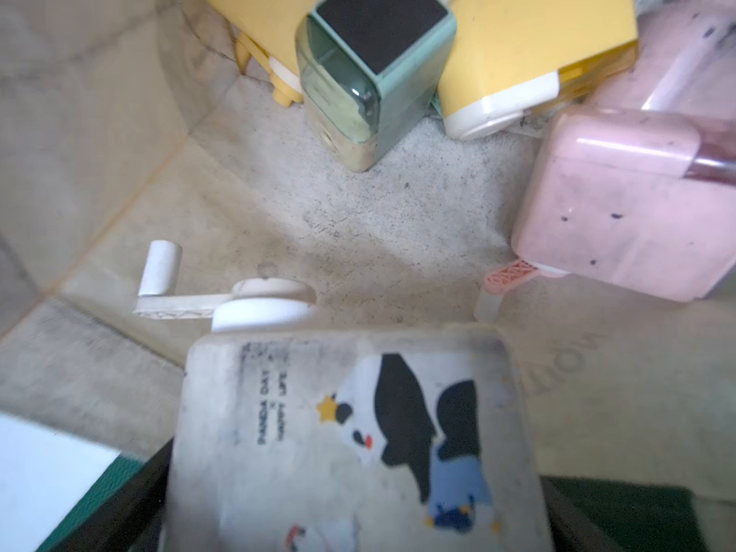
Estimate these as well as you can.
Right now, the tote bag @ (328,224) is 0.128 m from the gripper tips.
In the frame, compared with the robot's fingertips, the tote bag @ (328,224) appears higher.
